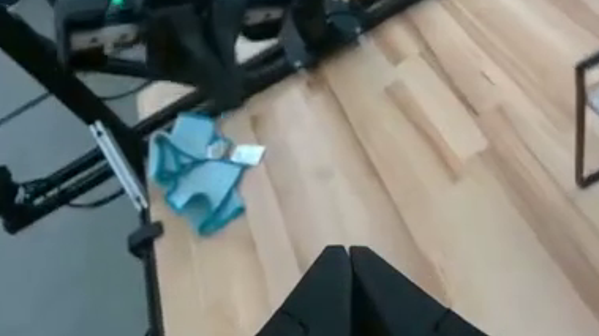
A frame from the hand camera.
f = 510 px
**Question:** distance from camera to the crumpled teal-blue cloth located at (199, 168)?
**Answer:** About 30.9 inches

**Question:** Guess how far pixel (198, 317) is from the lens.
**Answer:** About 25.3 inches

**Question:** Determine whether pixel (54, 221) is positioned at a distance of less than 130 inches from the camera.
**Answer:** Yes

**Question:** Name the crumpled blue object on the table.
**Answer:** It looks like a piece of cloth with a white tag.

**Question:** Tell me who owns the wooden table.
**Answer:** I can't tell who owns the table from this photo.

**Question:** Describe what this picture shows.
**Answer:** A slightly blurry view of a light wooden tabletop with a crumpled blue cloth near its edge, black frame bars and equipment around it, and dark gripper fingers at the bottom.

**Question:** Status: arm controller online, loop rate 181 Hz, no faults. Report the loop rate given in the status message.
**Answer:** 181 Hz

